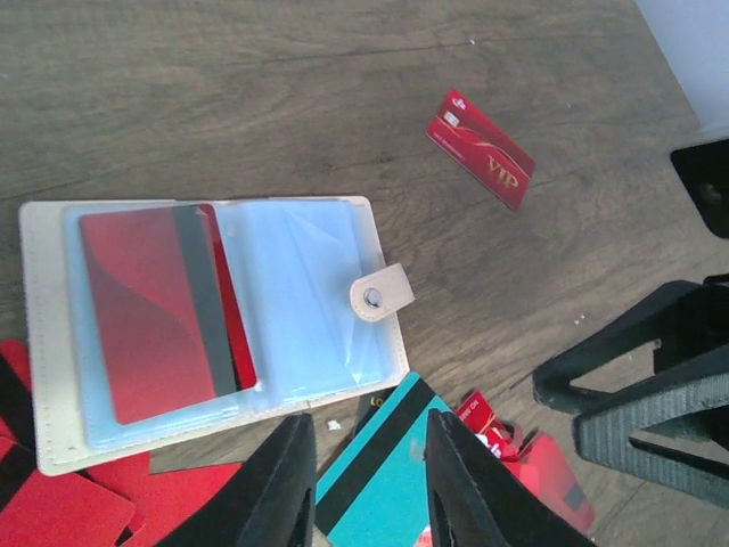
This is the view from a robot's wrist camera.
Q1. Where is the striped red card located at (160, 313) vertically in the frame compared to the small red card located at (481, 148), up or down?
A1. Down

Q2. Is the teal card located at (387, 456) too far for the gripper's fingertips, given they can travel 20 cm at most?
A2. No

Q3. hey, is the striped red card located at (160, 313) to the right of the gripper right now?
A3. No

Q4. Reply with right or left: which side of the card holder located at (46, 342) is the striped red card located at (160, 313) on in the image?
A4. Right

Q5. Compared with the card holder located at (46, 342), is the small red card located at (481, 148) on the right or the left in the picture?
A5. Right

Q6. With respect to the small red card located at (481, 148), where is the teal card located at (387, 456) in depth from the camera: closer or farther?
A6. Closer

